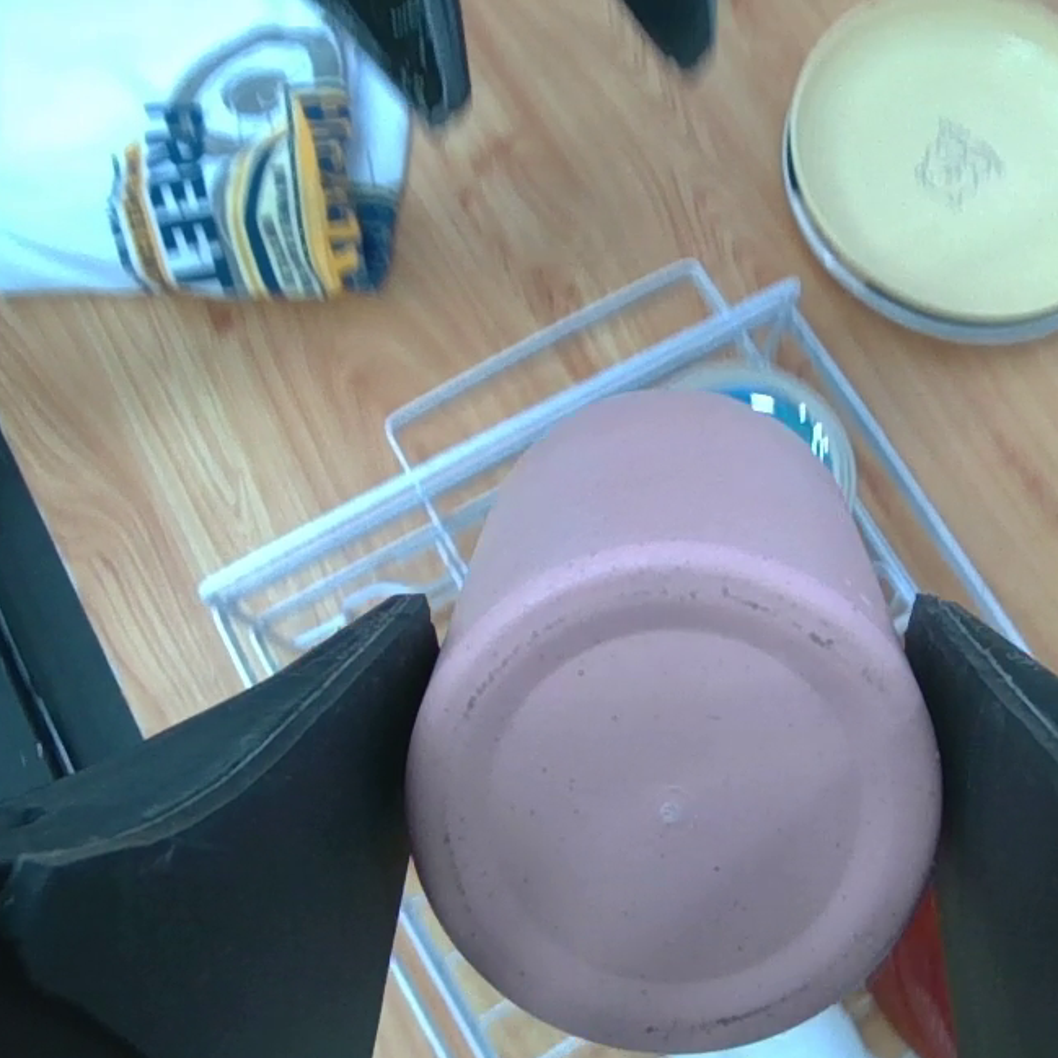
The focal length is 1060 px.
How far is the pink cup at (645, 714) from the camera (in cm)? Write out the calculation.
Real size ≈ 5.9 cm
Opposite edges: (441, 644), (941, 815)
Apparent size = √((941 − 441)² + (815 − 644)²) = 528 px
Depth = focal length × real size ÷ apparent size = 1060 × 5.9 ÷ 528 = 11.8 cm
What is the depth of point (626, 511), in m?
0.126
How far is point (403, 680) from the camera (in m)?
0.129
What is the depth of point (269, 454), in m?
0.517
